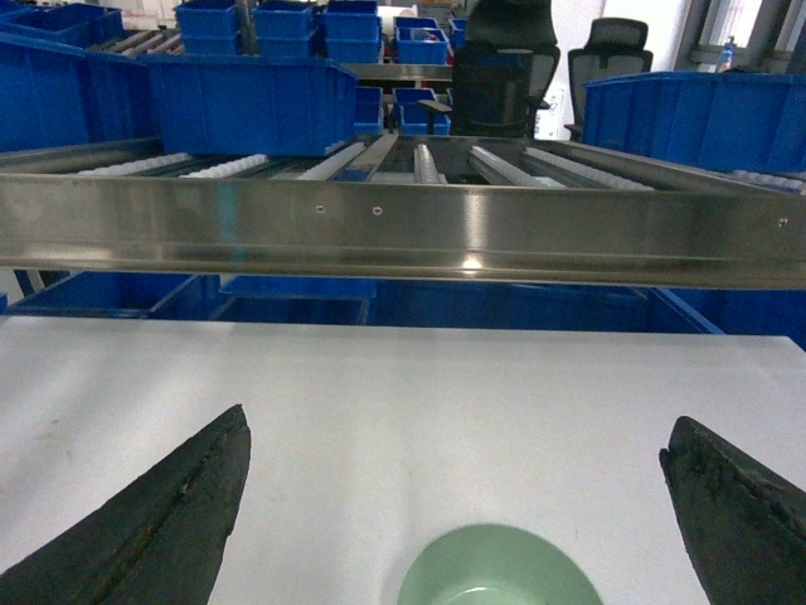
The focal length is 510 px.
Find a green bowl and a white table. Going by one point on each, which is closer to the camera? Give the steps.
Green bowl: at (500, 571), depth ~ 33.8 cm
White table: at (403, 416), depth ~ 48.4 cm
Comparison: 33.8 < 48.4
Closer: green bowl
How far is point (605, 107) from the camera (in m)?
1.235
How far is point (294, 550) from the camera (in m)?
0.356
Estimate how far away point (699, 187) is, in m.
0.772
